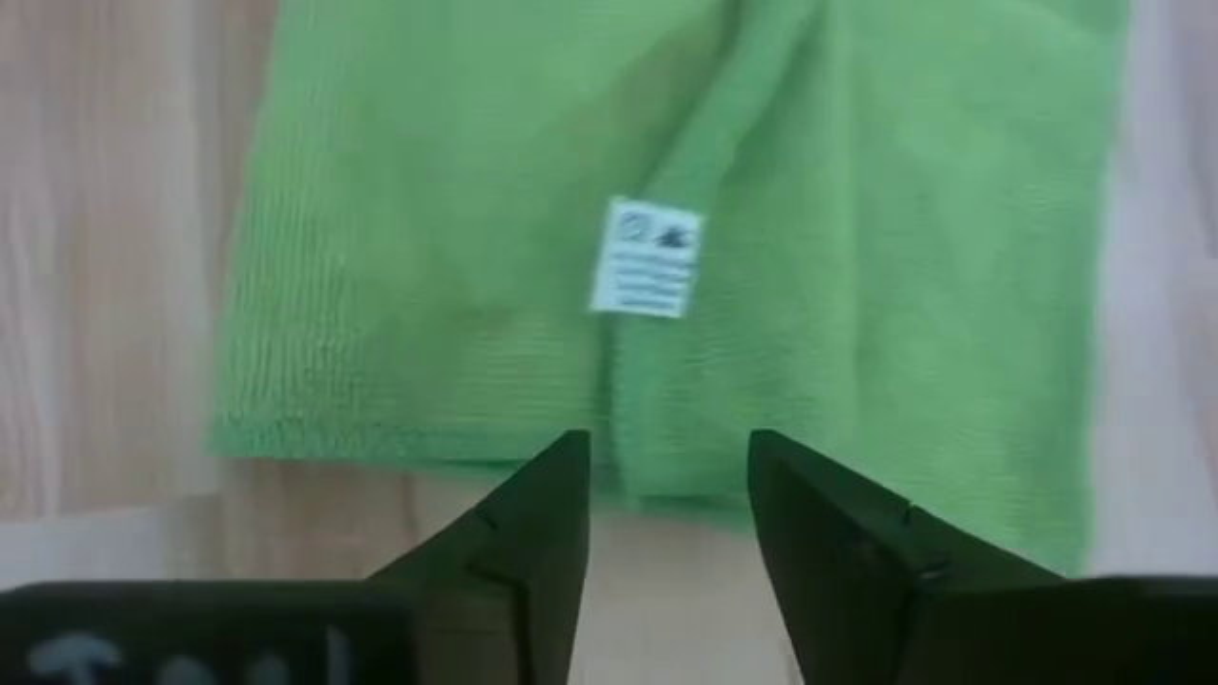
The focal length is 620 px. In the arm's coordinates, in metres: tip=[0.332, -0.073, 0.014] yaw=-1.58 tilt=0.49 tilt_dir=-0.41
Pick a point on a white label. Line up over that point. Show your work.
White label: pixel (648, 257)
Going straight down, the gripper lands at: (641, 443)
Error right in the picture ≈ 0.001 m
Error up in the picture ≈ 0.039 m
Picture right, in the arm's axes = (cos(yaw), sin(yaw)) = (cos(-1.58), sin(-1.58)) = (-0.009, -1.000)
Picture up, in the arm's axes = (-sin(yaw), cos(yaw)) = (1.000, -0.009)
Move = error right × picture right + error up × picture up = 0.001 × (-0.009, -1.000) + 0.039 × (1.000, -0.009) = (0.039, -0.001) m
Target = tip + move = (0.332, -0.073) + (0.039, -0.001) = (0.371, -0.074) m
Distance to move = √(0.039² + (-0.001)²) = 0.039 m
Lined up before the move (within 0.02 m)? 0.039 ≥ 0.02, so no
